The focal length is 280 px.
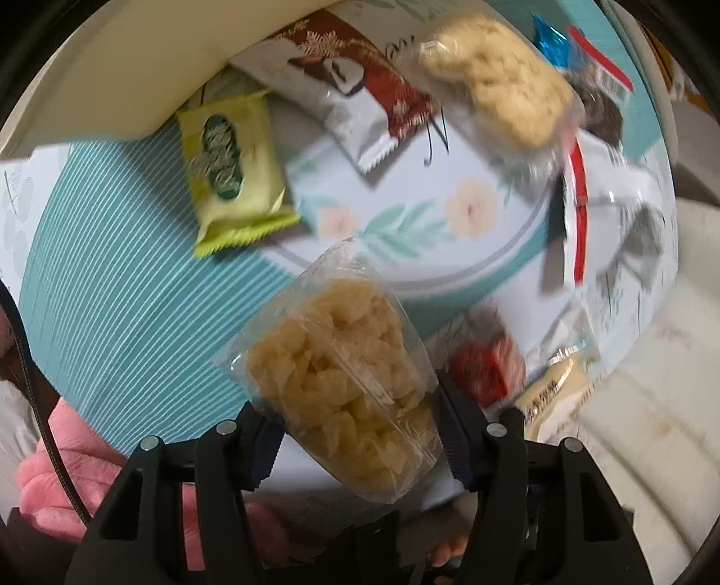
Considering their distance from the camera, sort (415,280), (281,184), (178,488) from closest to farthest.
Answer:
1. (178,488)
2. (281,184)
3. (415,280)

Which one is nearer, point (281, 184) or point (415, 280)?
point (281, 184)

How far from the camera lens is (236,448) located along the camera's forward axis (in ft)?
0.215

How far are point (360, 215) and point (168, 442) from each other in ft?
0.534

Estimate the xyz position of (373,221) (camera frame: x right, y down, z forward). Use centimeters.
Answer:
(0.5, -3.0, 9.7)

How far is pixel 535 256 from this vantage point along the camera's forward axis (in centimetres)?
11.2

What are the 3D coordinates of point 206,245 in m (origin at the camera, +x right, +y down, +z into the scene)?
(-0.052, -0.021, 0.084)

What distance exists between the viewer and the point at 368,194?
93 mm

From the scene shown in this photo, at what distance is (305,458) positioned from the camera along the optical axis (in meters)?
0.138

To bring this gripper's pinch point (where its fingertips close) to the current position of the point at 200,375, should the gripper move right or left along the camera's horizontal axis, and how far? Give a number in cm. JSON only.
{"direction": "left", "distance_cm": 7.2}

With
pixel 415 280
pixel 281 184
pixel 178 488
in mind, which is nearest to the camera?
pixel 178 488

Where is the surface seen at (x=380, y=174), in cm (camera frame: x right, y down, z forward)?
(0.7, -4.6, 9.0)

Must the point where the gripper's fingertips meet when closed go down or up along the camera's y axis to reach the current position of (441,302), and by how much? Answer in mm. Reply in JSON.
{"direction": "up", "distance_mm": 36}

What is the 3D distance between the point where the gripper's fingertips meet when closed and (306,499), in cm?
10.9

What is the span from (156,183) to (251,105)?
4.6 centimetres

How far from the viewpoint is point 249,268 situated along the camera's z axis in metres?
0.096

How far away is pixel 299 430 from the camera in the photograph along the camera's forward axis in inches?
3.05

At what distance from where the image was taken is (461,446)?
7.1 centimetres

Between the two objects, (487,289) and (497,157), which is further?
(487,289)

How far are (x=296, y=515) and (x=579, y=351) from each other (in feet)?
0.788

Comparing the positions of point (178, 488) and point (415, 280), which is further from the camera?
point (415, 280)

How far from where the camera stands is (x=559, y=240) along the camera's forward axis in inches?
4.38

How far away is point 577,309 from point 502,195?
0.093 meters

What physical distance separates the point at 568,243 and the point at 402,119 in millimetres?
102

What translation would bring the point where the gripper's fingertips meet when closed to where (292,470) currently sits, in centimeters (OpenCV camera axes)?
(-3.9, 6.4, 1.1)

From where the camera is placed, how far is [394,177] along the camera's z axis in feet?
0.300

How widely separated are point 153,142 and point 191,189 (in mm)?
31
